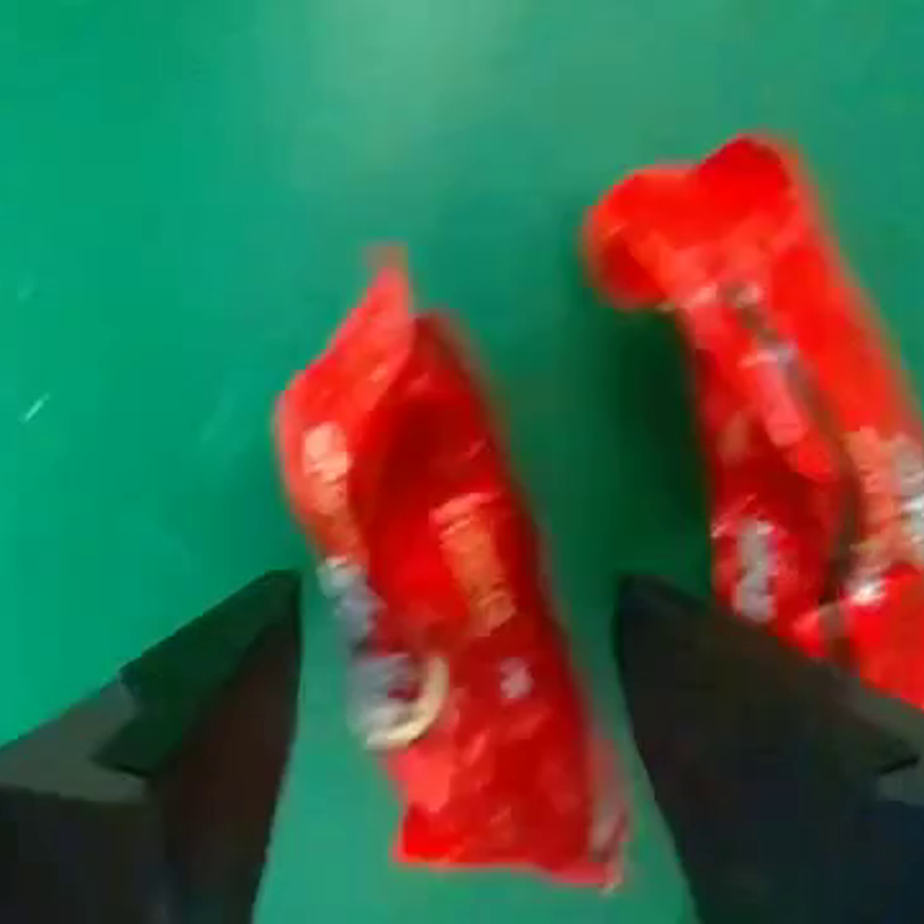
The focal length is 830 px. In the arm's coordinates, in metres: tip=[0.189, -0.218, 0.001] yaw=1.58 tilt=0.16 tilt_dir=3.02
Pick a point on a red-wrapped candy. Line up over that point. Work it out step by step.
Red-wrapped candy: at (440, 617)
Spot straight below the gripper: (469, 614)
Gap right in the image ~ -0.005 m
Gap up in the image ~ 0.006 m
Image right, in the arm's axes = (cos(yaw), sin(yaw)) = (cos(1.58), sin(1.58)) = (-0.009, 1.000)
Image up, in the arm's axes = (-sin(yaw), cos(yaw)) = (-1.000, -0.009)
Move = gap right * image right + gap up * image up = -0.005 * (-0.009, 1.000) + 0.006 * (-1.000, -0.009) = (-0.006, -0.005) m
New position = tip + move = (0.189, -0.218) + (-0.006, -0.005) = (0.183, -0.223) m
Length of the move = sqrt((-0.006)**2 + (-0.005)**2) = 0.008 m
Lined up to begin with (within 0.02 m)? 0.008 < 0.02, so yes
